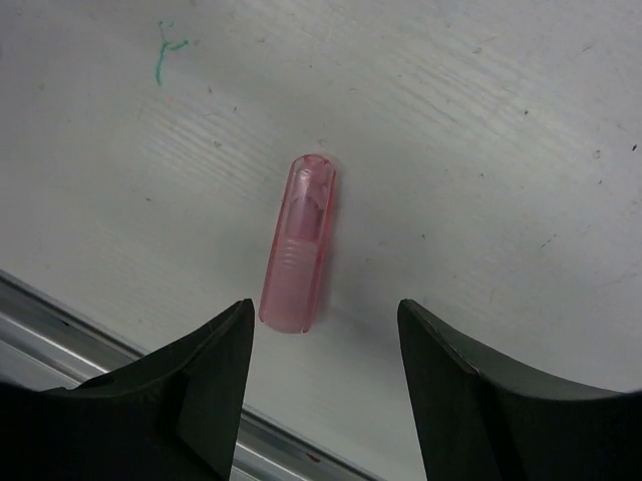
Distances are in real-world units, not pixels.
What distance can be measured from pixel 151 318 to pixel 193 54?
13.6 centimetres

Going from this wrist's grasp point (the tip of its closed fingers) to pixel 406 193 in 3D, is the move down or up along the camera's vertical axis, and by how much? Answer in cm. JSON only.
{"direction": "up", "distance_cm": 4.2}

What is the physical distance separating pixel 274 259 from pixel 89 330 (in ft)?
0.40

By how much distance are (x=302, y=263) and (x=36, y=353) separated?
0.17m

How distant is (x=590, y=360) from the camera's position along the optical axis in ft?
0.61

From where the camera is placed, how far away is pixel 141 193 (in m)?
0.20

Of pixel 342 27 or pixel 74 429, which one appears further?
pixel 342 27

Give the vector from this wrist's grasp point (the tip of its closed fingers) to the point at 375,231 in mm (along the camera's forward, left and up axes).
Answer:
(35, -23, 25)

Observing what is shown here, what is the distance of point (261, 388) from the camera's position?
21.8 centimetres

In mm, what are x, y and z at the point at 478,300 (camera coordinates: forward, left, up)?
(186, -71, -25)

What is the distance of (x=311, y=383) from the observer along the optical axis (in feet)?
0.70

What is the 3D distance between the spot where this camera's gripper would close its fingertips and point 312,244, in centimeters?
4.0

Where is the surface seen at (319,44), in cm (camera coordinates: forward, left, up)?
(16.5, 0.4, 8.5)

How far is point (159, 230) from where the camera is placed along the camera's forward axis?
199 mm

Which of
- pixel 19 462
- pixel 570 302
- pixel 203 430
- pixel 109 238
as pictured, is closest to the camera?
pixel 19 462

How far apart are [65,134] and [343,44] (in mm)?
142

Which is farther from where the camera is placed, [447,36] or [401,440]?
[401,440]

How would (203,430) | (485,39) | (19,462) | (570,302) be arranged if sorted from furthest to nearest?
(570,302)
(485,39)
(203,430)
(19,462)

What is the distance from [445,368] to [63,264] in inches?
8.34

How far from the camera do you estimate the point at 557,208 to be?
6.69 inches

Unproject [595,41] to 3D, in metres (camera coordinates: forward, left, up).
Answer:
(0.151, -0.103, 0.080)

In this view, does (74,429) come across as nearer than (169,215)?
Yes

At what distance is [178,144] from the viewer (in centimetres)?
18.5

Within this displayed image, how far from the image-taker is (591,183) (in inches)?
6.51

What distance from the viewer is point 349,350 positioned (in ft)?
0.67

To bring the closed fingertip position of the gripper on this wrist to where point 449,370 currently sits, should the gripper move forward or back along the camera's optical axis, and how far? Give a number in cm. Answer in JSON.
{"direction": "back", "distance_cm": 6.3}

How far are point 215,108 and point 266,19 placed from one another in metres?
0.04
